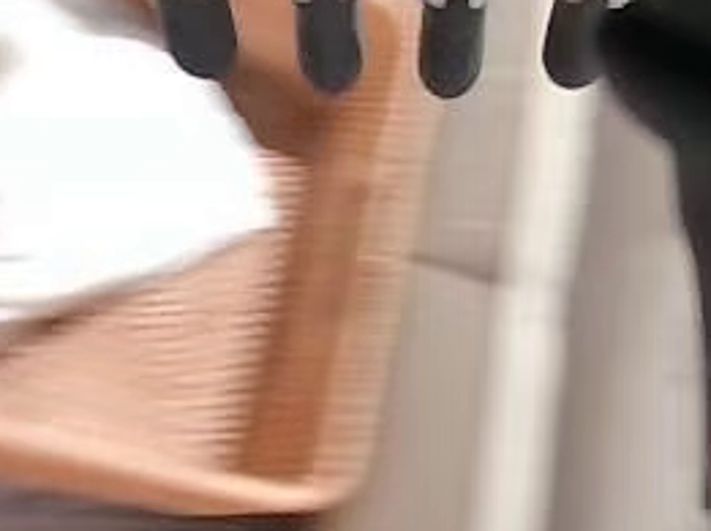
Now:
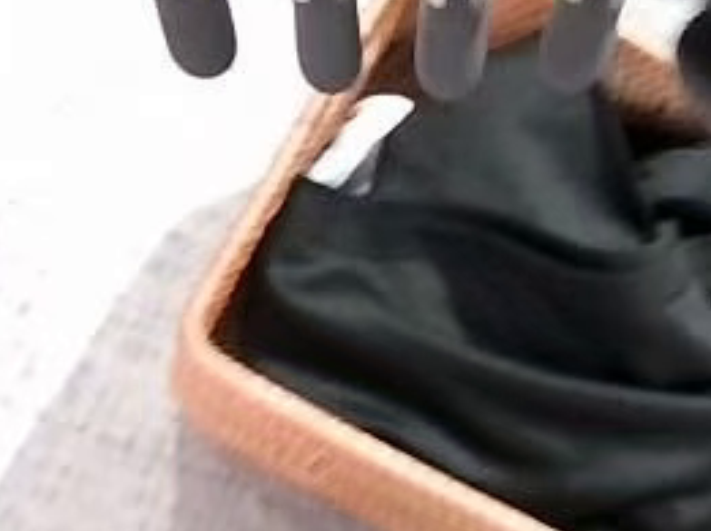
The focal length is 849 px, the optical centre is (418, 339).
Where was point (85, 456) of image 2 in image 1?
out of view
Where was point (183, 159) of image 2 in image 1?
out of view
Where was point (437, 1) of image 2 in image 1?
on the gripper
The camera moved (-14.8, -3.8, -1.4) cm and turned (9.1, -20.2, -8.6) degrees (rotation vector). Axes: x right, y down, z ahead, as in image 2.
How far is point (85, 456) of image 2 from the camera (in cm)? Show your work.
Match in image 1: out of view, so can't triangulate
Depth ~ 54.8 cm
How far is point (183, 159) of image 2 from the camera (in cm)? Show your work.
Match in image 1: out of view, so can't triangulate
Depth ~ 62.6 cm
